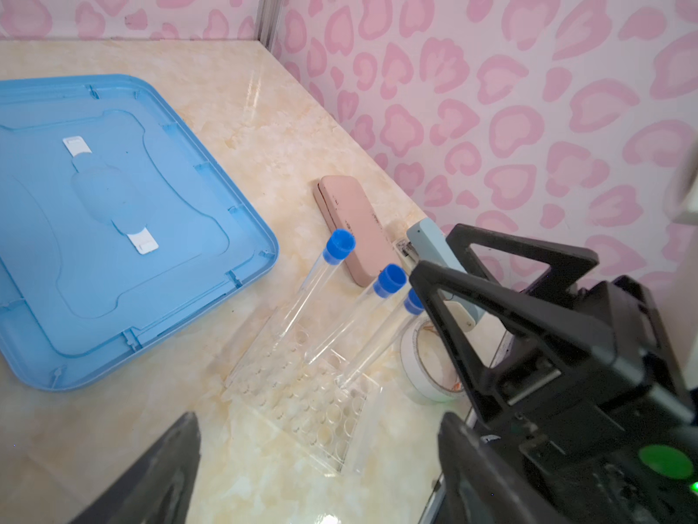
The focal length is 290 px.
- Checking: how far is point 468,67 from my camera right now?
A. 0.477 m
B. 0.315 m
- A.
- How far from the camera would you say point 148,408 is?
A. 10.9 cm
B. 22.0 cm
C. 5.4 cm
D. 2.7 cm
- B.
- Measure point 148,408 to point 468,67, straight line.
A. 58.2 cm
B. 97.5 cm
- A.
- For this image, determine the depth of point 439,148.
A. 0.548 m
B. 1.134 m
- A.
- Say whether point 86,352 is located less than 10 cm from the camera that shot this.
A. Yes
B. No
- B.
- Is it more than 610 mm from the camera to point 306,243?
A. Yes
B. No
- B.
